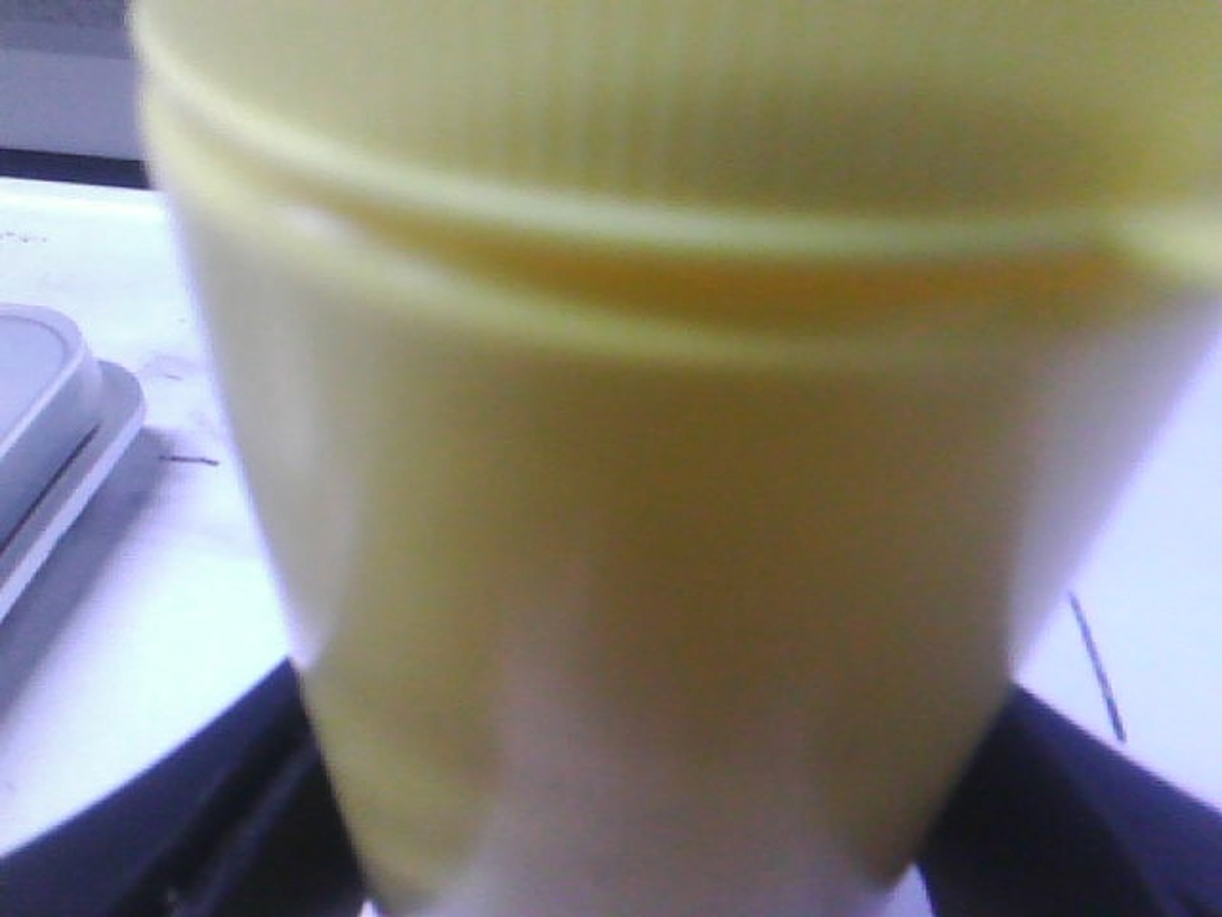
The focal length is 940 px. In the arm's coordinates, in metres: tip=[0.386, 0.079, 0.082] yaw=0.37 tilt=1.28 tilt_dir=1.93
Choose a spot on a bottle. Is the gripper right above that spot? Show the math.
Bottle: at (650, 440)
Spot straight below the gripper: (629, 695)
Gap right in the picture ≈ 0.000 m
Gap up in the picture ≈ -0.011 m, after correcting for the viewing angle (in raw pixels, the point is above the landing spot)
Picture right, in the arm's axes = (cos(yaw), sin(yaw)) = (cos(0.37), sin(0.37)) = (0.932, 0.362)
Picture up, in the arm's axes = (-sin(yaw), cos(yaw)) = (-0.362, 0.932)
Move = gap right · picture right + gap up · picture up = 0.000 · (0.932, 0.362) + (-0.011) · (-0.362, 0.932) = (0.004, -0.010) m
Goal = tip + move = (0.386, 0.079) + (0.004, -0.010) = (0.390, 0.069) m
Length of the move = √(0.004² + (-0.010)²) = 0.011 m
Lined up (within 0.02 m)? 0.011 < 0.02, so yes
